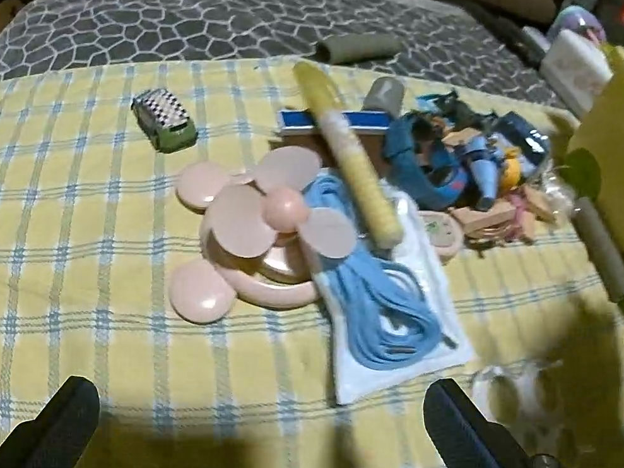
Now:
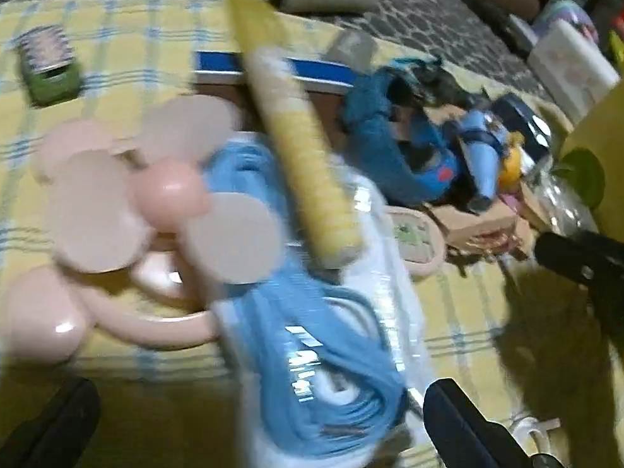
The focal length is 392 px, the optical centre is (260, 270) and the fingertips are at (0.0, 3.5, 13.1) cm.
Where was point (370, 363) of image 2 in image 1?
[415, 308]
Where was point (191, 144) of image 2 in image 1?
[294, 178]
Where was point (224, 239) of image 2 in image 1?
[321, 235]
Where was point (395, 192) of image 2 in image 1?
[424, 200]
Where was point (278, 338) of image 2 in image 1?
[356, 293]
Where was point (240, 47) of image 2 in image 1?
[308, 105]
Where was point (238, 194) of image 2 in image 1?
[325, 208]
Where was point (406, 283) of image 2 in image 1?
[435, 260]
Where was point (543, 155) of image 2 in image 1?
[543, 159]
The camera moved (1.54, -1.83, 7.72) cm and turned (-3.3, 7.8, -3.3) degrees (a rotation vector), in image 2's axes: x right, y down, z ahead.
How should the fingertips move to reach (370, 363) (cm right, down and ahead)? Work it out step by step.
Match in image 1: (415, 308)
Lens distortion: small
Corrected for the turn = (415, 308) rotated by (3.3, -7.8, 3.3) degrees = (354, 291)
Parallax in y = 291 - 363 = -72 px
Pixels from centre = 291 - 270 = 21 px
Depth = (focal length * move down - pixels from centre * move ahead) / parallax = (392 * (-1.83) - 21 * 7.72) / (-72) = (-717.36 - 162.12) / (-72) = -879.48 / (-72) = 12.2 cm
Right of the camera ~ 3.6 cm
Down from the camera ~ 3.0 cm
From the fingertips = (right, down, depth) - fingertips = (3.6, 3.0, 12.2) - (0.0, 3.5, 13.1) = (3.6, -0.5, -0.9) cm
Is that point where the fingertips would close? maybe
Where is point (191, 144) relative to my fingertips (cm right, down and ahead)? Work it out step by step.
Match in image 1: (294, 178)
Lens distortion: small
Corrected for the turn = (294, 178) rotated by (3.3, -7.8, 3.3) degrees = (247, 155)
Parallax in x = 247 - 191 = 56 px
Pixels from centre = 247 - 260 = -13 px
Depth = (focal length * move right - pixels from centre * move ahead) / parallax = (392 * 1.54 - (-13) * 7.72) / 56 = (603.68 - (-100.36)) / 56 = 704.04 / 56 = 12.6 cm
Right of the camera ~ -2.3 cm
Down from the camera ~ -4.3 cm
From the fingertips = (right, down, depth) - fingertips = (-2.3, -4.3, 12.6) - (0.0, 3.5, 13.1) = (-2.3, -7.8, -0.5) cm
Is that point where the fingertips would close? no
